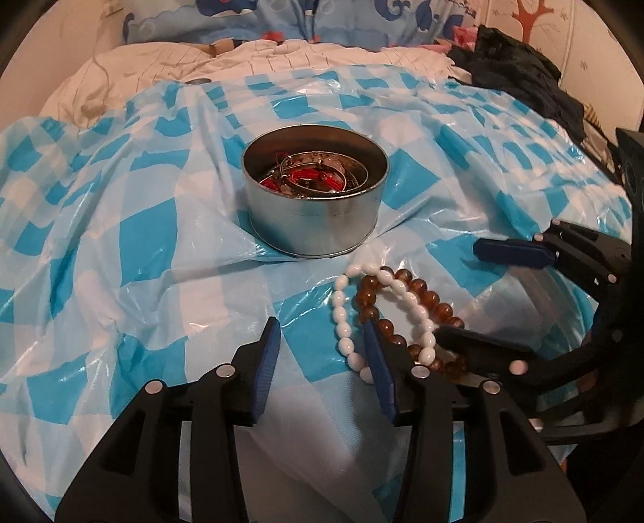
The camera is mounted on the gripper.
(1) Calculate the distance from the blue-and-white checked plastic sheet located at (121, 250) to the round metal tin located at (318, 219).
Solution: roughly 15.0 centimetres
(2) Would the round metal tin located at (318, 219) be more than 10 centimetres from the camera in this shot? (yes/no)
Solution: yes
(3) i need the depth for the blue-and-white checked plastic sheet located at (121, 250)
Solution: roughly 14.3 centimetres
